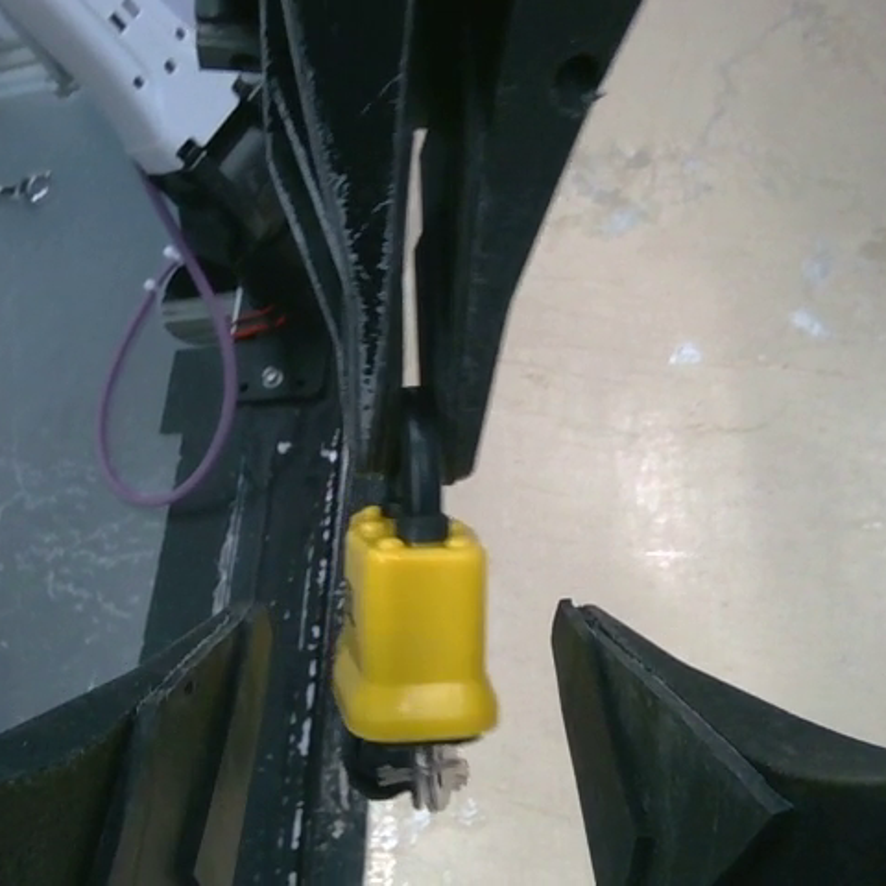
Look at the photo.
In this image, the depth of the yellow padlock located at (410, 678) is roughly one hundred forty-two millimetres.
